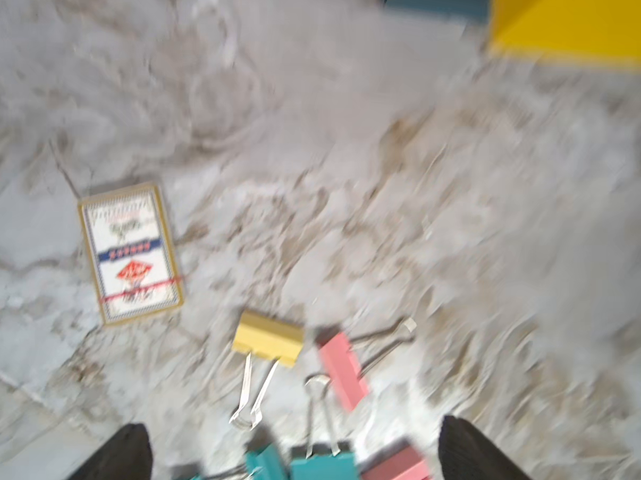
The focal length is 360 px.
Q: Say how far the tool tip is from the card box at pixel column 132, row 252. Report lengths in centimetres. No need to be exact. Digits only.
A: 21
